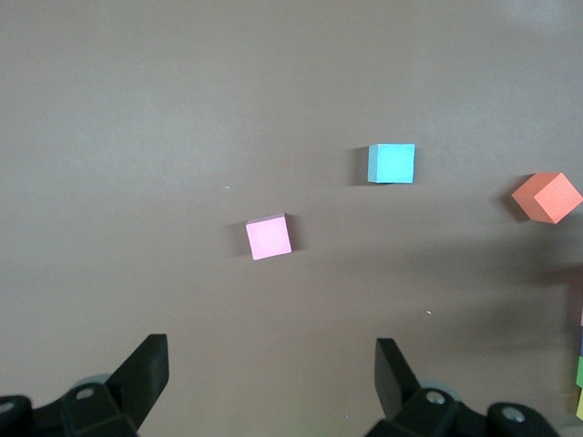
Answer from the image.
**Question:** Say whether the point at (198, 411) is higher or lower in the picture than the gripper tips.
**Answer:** In the picture, the point at (198, 411) appears lower than the gripper tips.

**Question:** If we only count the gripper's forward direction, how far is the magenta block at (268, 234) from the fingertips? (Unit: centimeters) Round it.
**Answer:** 41cm from the fingertips.

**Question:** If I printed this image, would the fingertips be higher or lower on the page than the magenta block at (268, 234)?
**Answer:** In the image, the fingertips appear lower than the magenta block at (268, 234).

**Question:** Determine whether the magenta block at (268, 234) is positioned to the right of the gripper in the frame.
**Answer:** no

